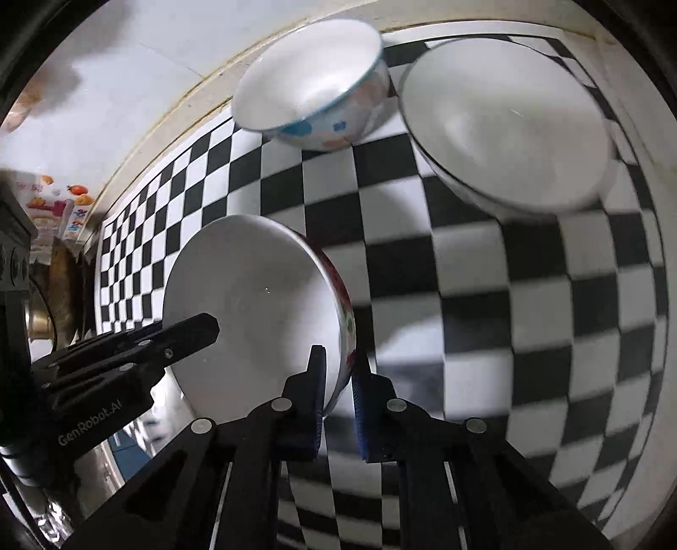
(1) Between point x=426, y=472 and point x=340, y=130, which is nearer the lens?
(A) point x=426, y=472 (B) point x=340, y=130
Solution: A
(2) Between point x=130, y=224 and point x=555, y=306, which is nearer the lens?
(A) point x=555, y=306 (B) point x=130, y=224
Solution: A
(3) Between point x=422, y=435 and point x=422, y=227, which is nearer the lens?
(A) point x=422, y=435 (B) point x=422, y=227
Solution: A
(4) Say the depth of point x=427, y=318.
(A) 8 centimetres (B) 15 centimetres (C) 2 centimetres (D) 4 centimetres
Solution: B
